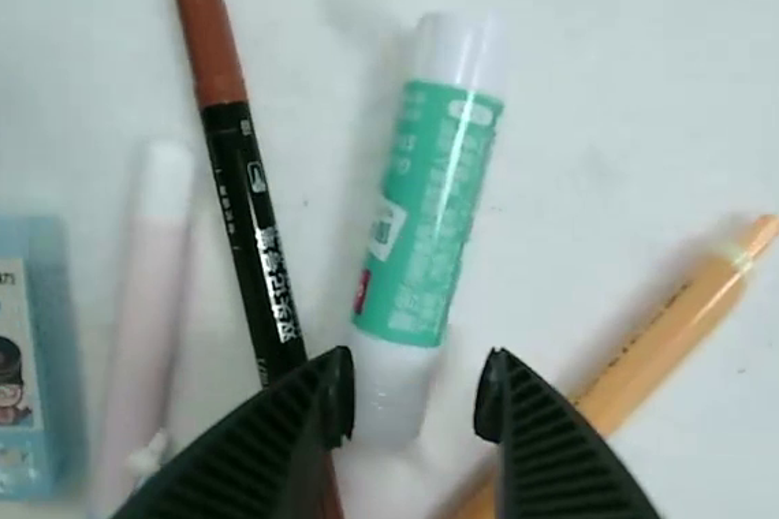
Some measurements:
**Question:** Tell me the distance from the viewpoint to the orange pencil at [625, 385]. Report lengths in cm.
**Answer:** Close to 13.7 cm.

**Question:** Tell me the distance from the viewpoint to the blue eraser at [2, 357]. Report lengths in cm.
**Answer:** Close to 12.8 cm.

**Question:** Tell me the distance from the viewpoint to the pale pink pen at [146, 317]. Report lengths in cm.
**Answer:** Close to 13.4 cm.

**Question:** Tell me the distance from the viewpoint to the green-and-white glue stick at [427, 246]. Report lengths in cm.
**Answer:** Close to 12.6 cm.

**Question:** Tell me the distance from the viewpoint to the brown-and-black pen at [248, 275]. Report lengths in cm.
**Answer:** Close to 13.3 cm.

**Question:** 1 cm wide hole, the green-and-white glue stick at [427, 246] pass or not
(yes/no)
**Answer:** no

